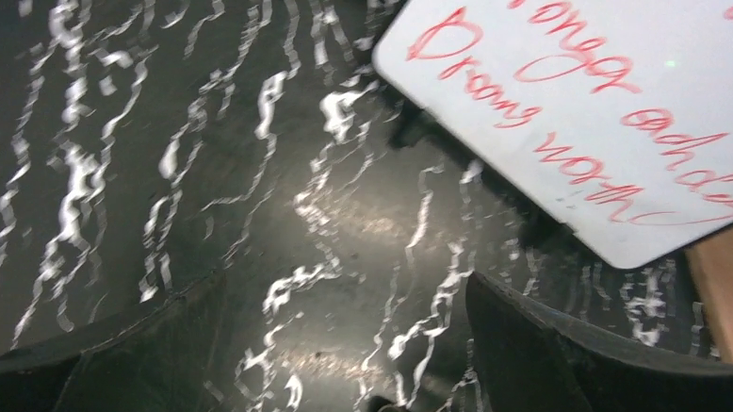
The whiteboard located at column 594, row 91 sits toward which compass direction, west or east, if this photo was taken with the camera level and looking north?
east

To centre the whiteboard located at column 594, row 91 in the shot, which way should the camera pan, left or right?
right

